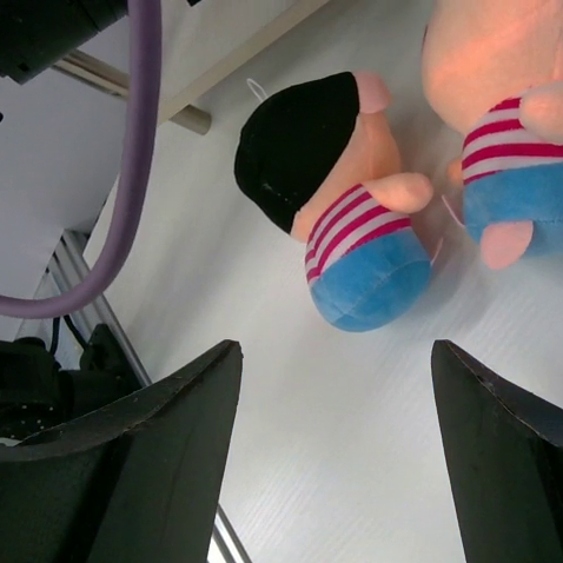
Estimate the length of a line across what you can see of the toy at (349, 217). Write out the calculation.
Actual span: about 15.6 cm
Opposite edges: (289, 87), (395, 317)
Span in pixels = sqrt((395 - 289)^2 + (317 - 87)^2) = 253 px
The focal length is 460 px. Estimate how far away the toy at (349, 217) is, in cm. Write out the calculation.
Depth = focal length * actual span / span in pixels = 460 * 15.6 / 253 = 28.4 cm
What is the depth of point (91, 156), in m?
0.653
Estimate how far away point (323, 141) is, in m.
0.276
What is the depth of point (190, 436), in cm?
9.8
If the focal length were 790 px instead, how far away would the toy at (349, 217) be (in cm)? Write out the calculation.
Depth = focal length * actual span / span in pixels = 790 * 15.6 / 253 = 48.7 cm
